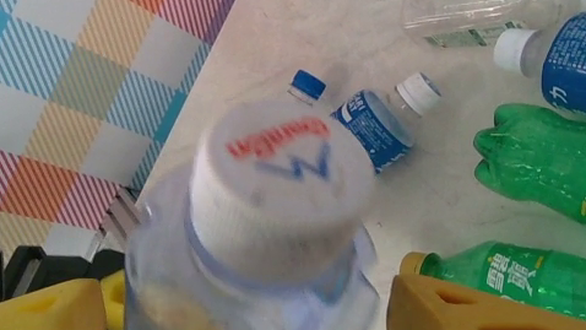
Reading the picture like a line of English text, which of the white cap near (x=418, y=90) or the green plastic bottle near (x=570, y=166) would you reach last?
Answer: The green plastic bottle
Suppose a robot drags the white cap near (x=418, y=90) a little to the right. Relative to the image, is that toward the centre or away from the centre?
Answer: Away from the centre
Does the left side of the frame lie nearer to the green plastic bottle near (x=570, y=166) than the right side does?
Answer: No
